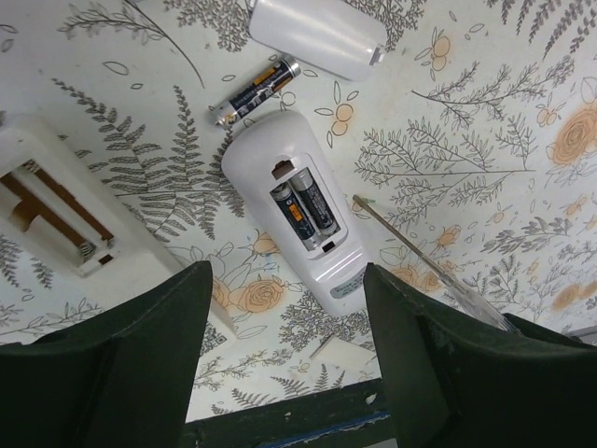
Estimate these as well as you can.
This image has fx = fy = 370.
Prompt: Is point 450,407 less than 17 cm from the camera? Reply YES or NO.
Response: YES

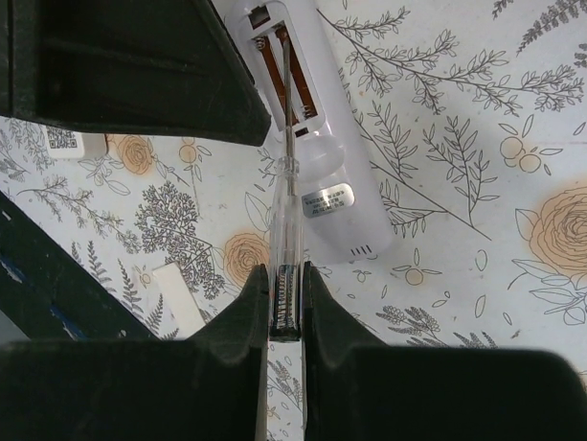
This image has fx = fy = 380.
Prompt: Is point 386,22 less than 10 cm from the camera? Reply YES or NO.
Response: NO

